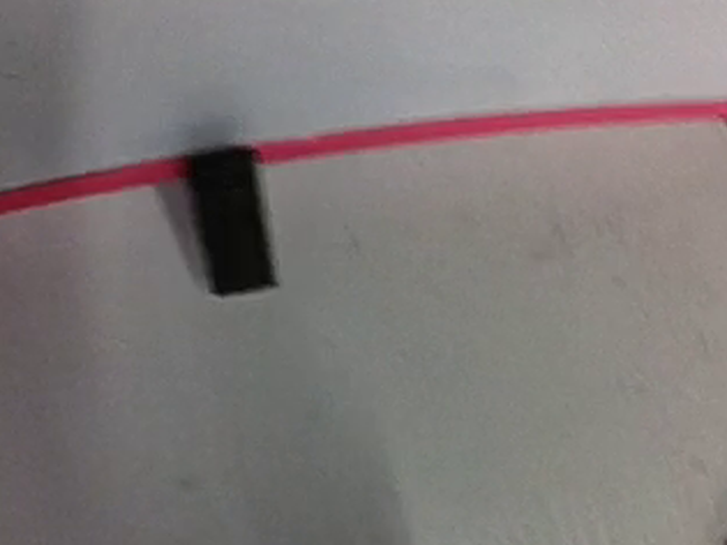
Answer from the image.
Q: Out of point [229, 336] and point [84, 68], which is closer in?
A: Point [84, 68]
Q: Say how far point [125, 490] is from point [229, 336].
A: Around 4.1 centimetres
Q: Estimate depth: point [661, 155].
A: Around 20.4 centimetres
